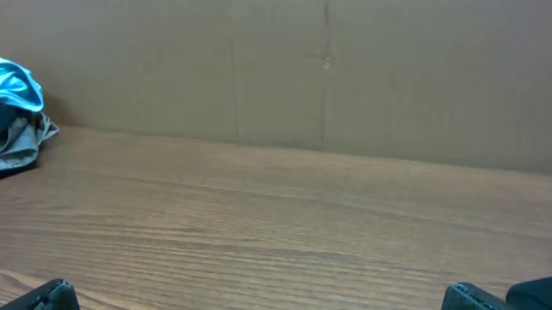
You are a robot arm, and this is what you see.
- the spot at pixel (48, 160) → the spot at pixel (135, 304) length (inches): 15.4
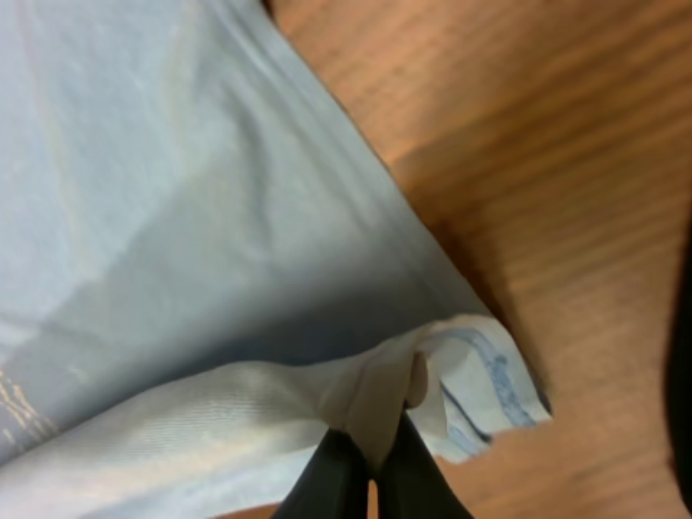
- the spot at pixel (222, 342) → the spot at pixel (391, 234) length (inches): 3.8
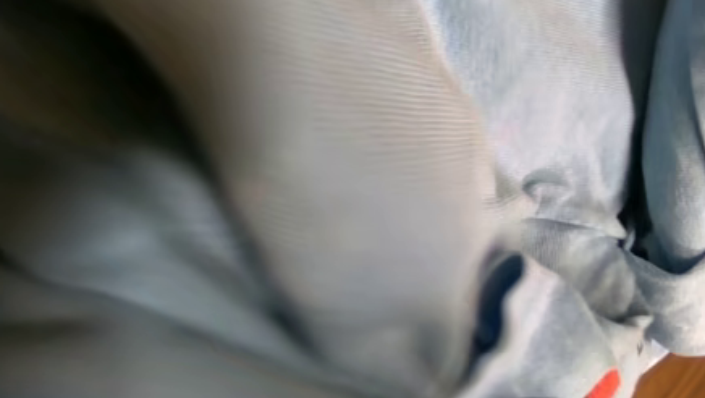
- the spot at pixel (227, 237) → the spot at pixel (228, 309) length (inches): 0.5
